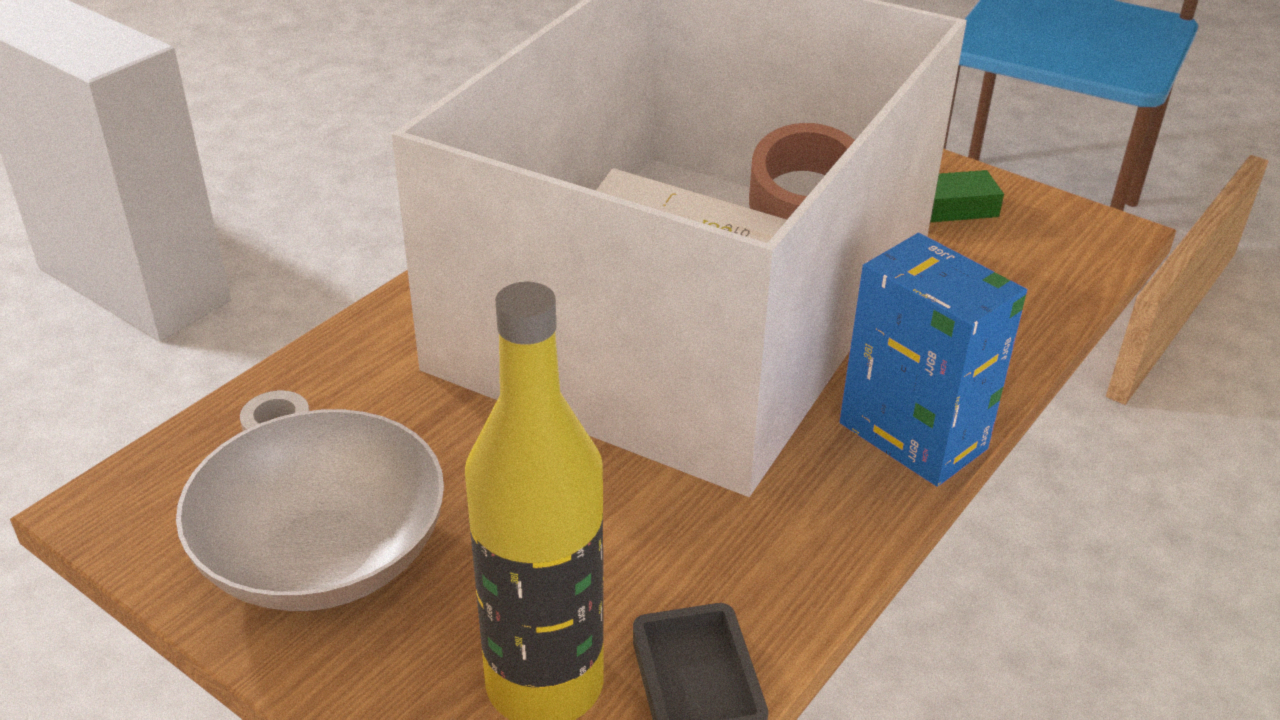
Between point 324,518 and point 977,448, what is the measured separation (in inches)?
19.30

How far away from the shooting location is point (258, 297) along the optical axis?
8.885 ft

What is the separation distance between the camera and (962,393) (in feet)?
3.04

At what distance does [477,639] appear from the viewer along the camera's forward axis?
0.86 metres

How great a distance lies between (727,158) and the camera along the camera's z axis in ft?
4.26

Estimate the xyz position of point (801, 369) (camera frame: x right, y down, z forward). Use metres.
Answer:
(0.122, 0.007, 0.986)

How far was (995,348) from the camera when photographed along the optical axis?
928 mm

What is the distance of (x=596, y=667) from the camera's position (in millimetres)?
805

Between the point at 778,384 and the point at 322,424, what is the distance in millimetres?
335

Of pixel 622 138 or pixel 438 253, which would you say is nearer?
pixel 438 253

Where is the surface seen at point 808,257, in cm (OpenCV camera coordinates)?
(11.7, -7.1, 90.8)

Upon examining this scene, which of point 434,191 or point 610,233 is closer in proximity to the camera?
point 610,233

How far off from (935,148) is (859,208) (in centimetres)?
20.5

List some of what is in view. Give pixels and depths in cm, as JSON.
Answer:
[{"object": "bowl", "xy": [311, 509], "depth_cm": 94.6}]

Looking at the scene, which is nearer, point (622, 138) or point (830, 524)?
point (830, 524)

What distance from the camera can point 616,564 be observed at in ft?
3.00

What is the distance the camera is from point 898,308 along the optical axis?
0.93 metres

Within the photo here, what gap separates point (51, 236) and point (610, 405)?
205.6 centimetres
